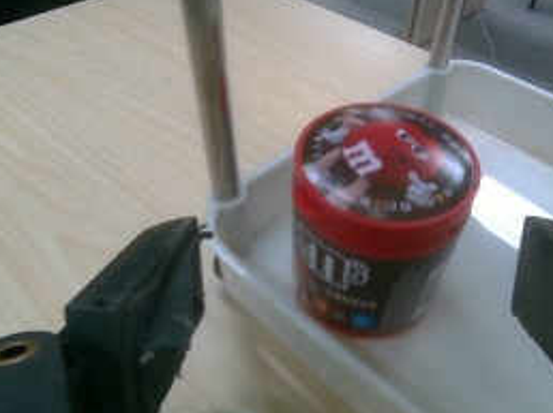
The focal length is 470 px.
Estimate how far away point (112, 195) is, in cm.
29.6
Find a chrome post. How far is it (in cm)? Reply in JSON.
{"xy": [206, 75], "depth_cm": 15.3}
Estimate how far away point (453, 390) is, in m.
0.197
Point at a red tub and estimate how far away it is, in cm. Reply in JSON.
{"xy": [384, 217], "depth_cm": 14.4}
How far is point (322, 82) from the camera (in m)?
0.399
